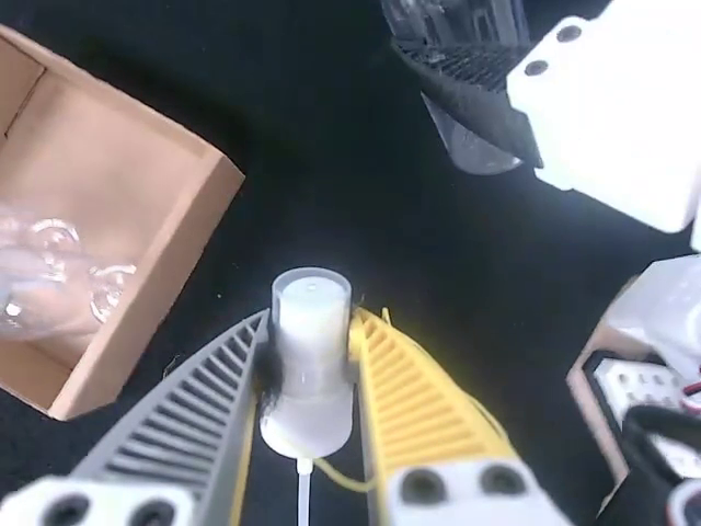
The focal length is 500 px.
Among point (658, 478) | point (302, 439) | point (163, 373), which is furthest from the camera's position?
point (163, 373)

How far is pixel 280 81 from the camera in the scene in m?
0.322

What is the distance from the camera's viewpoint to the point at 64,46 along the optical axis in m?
0.348

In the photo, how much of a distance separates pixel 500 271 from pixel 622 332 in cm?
7.0

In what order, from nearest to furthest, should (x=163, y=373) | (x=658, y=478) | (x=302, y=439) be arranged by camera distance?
(x=302, y=439) → (x=658, y=478) → (x=163, y=373)

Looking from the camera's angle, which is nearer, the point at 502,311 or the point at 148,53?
the point at 502,311

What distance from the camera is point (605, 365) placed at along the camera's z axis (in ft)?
0.862

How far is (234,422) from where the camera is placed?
0.095 meters

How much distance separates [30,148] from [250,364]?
0.303 meters

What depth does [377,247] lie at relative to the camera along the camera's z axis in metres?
0.297

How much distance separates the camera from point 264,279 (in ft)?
0.991

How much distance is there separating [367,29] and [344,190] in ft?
0.351

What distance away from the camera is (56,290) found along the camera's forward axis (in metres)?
0.314

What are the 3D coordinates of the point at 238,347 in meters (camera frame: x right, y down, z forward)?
(-0.023, 0.020, 0.114)

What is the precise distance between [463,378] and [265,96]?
0.211m

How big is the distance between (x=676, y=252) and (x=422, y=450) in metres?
0.259

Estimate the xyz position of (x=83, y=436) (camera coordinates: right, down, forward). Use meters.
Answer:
(-0.152, 0.106, 0.299)

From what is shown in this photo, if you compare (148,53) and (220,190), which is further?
(148,53)

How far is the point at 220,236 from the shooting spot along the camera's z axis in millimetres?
309

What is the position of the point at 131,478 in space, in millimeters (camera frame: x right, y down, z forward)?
(-32, 34, 78)

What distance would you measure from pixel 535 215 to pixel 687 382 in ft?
0.369

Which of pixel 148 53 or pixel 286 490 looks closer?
pixel 286 490

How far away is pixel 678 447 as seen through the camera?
0.817ft
